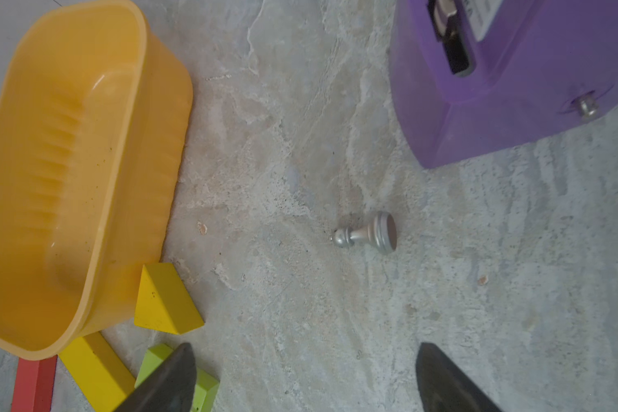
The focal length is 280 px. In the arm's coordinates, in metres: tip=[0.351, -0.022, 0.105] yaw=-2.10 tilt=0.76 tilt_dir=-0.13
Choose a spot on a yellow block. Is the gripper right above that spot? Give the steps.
Yellow block: pixel (166, 311)
Going straight down, the gripper lands at: (356, 311)
Gap right in the image ≈ -0.128 m
Gap up in the image ≈ -0.003 m
Image right, in the arm's axes = (cos(yaw), sin(yaw)) = (cos(-2.10), sin(-2.10)) = (-0.505, -0.863)
Image up, in the arm's axes = (-sin(yaw), cos(yaw)) = (0.863, -0.505)
Move = gap right × image right + gap up × image up = -0.128 × (-0.505, -0.863) + (-0.003) × (0.863, -0.505) = (0.062, 0.112) m
Goal = tip + move = (0.351, -0.022) + (0.062, 0.112) = (0.413, 0.090) m
Distance to move = √(0.062² + 0.112²) = 0.128 m
Lined up (within 0.02 m)? 0.128 ≥ 0.02, so no
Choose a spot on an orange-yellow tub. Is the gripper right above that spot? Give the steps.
Orange-yellow tub: pixel (68, 210)
Going straight down, the gripper lands at: (356, 311)
Gap right in the image ≈ -0.292 m
Gap up in the image ≈ 0.076 m
Image right, in the arm's axes = (cos(yaw), sin(yaw)) = (cos(-2.10), sin(-2.10)) = (-0.505, -0.863)
Image up, in the arm's axes = (-sin(yaw), cos(yaw)) = (0.863, -0.505)
Move = gap right × image right + gap up × image up = -0.292 × (-0.505, -0.863) + 0.076 × (0.863, -0.505) = (0.213, 0.214) m
Goal = tip + move = (0.351, -0.022) + (0.213, 0.214) = (0.564, 0.192) m
Distance to move = √(0.213² + 0.214²) = 0.302 m
Lined up (within 0.02 m)? 0.302 ≥ 0.02, so no
